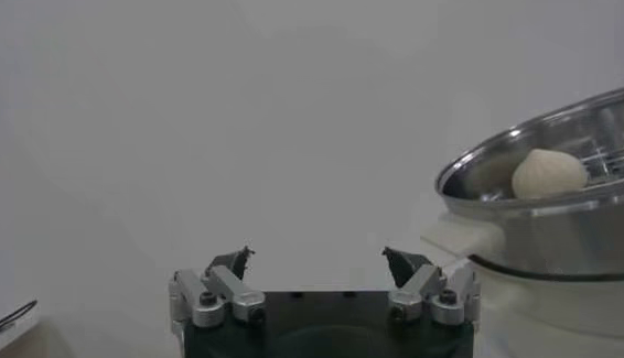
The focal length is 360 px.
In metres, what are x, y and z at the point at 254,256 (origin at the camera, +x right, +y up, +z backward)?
(-0.106, -0.140, -0.659)

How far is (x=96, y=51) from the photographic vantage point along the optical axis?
22.66 inches

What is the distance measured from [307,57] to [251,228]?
31.5cm

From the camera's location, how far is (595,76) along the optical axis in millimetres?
688

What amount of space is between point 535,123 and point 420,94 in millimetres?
219

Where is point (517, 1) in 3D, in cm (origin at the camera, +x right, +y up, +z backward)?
(36.7, 31.7, -65.0)

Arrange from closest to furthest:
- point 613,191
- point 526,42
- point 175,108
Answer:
point 613,191 → point 175,108 → point 526,42

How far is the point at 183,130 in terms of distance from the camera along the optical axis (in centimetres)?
61.1

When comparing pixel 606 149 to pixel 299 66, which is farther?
pixel 299 66

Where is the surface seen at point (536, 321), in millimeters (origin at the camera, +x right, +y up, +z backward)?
(198, -126, -328)

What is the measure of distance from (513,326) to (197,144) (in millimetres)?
512

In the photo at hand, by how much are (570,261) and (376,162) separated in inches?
15.76

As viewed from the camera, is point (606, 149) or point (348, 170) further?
point (348, 170)

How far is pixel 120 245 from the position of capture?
627 millimetres

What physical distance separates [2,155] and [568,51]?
1014mm

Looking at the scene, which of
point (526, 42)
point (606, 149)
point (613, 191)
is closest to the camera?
point (613, 191)

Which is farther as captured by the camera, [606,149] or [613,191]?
[606,149]

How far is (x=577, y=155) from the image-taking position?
461 millimetres

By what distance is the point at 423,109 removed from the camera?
2.160 feet

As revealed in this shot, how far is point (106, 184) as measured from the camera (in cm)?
60.9

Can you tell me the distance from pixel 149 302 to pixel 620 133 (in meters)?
0.745

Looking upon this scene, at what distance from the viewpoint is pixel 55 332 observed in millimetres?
638

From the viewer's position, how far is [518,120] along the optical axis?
0.685m
